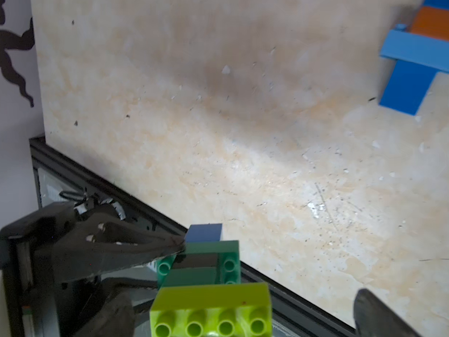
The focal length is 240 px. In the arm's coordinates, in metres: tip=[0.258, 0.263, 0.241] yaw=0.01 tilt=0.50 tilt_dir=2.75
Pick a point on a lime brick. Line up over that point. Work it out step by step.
Lime brick: at (211, 332)
Where the gripper would land: (329, 162)
Offset right in the image ≈ -0.025 m
Offset up in the image ≈ -0.039 m
Image right, in the arm's axes = (cos(yaw), sin(yaw)) = (cos(0.01), sin(0.01)) = (1.000, 0.010)
Image up, in the arm's axes = (-sin(yaw), cos(yaw)) = (-0.010, 1.000)
Move = offset right × image right + offset up × image up = -0.025 × (1.000, 0.010) + (-0.039) × (-0.010, 1.000) = (-0.025, -0.039) m
Goal = tip + move = (0.258, 0.263) + (-0.025, -0.039) = (0.233, 0.224) m
Distance to move = √((-0.025)² + (-0.039)²) = 0.046 m
Already lined up (within 0.02 m)? 0.046 ≥ 0.02, so no
